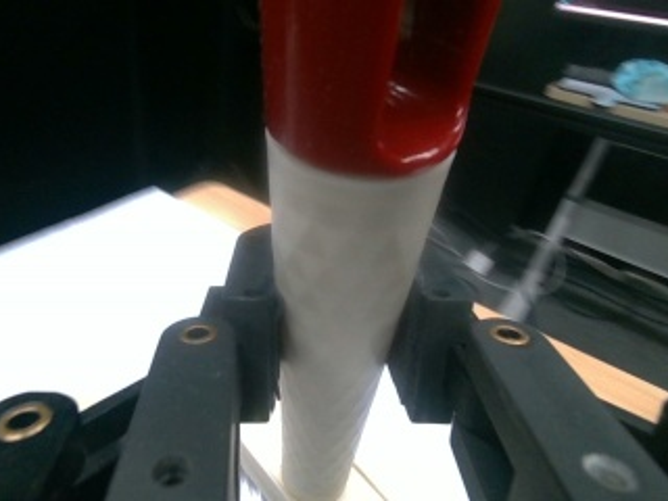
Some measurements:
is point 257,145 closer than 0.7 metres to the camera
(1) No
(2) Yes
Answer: 1
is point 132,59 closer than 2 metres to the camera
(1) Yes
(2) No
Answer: 1
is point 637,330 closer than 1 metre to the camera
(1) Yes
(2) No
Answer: 2
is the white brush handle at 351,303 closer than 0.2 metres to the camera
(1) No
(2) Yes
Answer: 2
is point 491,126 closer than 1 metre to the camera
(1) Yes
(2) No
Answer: 2
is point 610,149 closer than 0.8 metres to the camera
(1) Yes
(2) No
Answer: 2
